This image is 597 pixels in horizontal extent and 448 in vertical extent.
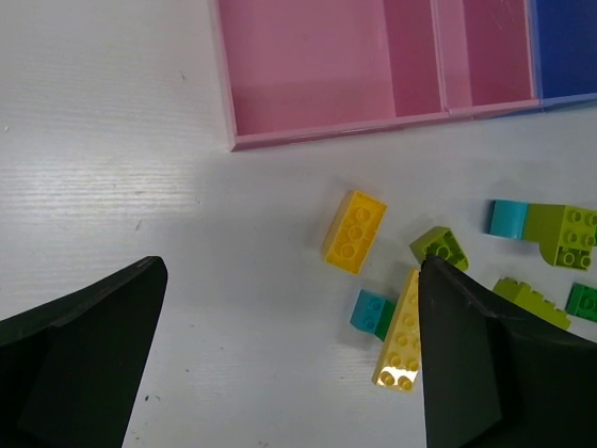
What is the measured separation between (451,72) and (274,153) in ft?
0.570

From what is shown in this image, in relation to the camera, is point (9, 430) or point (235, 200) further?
point (235, 200)

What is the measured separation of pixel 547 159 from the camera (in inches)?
15.66

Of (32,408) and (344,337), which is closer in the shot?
(32,408)

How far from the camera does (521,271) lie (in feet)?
1.315

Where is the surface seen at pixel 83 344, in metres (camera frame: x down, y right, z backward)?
(0.027, -0.049, -0.093)

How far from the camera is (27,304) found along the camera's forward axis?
310mm

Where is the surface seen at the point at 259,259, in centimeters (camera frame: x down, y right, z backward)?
(2.9, -3.2, -34.5)

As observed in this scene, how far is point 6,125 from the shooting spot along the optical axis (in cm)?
29.8

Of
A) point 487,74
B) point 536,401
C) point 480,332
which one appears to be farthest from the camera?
point 487,74

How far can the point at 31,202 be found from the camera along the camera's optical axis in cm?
30.5

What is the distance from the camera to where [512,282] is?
1.254 feet

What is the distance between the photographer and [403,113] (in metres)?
0.347

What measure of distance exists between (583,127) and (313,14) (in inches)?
11.07

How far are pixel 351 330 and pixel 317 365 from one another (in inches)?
1.67

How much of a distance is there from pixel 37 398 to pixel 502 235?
36.2 centimetres

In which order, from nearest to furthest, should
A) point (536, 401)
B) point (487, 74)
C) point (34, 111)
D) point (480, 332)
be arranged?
1. point (536, 401)
2. point (480, 332)
3. point (34, 111)
4. point (487, 74)

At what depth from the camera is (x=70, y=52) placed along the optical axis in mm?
303

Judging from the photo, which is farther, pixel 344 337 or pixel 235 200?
pixel 344 337

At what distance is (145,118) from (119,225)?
8.4 centimetres

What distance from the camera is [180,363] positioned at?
1.108ft

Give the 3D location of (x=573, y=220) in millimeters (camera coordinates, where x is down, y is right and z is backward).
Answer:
(-3, 205, -314)

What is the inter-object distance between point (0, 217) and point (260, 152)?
0.200 meters
